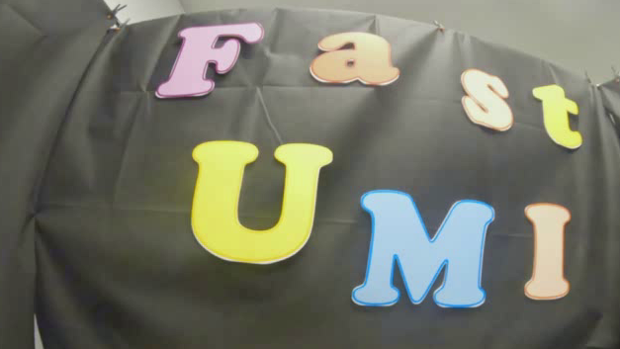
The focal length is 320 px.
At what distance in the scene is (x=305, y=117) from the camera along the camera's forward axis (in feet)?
2.785

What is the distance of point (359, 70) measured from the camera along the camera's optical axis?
0.910m

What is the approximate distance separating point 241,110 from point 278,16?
443 millimetres

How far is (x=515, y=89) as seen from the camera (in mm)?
883

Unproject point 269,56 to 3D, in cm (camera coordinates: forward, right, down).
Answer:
(90.7, -12.3, -41.8)

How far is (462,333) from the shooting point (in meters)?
0.684

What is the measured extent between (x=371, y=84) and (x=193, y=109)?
1.655 ft

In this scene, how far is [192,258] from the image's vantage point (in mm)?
737

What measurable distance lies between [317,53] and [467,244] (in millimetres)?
754

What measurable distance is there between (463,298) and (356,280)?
1.016 ft

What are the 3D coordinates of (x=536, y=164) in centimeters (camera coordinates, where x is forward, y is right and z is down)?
(81.0, 69.8, -8.3)

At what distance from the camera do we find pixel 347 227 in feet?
2.486

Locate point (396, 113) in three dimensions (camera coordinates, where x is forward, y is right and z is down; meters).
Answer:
(0.850, 0.234, -0.203)

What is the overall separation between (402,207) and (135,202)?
70.9 cm

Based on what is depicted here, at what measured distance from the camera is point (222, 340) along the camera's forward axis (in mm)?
688

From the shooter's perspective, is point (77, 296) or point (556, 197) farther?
point (556, 197)

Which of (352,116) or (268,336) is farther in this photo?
(352,116)

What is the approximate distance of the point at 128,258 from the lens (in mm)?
732

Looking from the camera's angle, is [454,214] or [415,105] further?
[415,105]

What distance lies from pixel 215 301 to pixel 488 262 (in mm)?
748

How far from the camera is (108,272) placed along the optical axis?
0.722 m
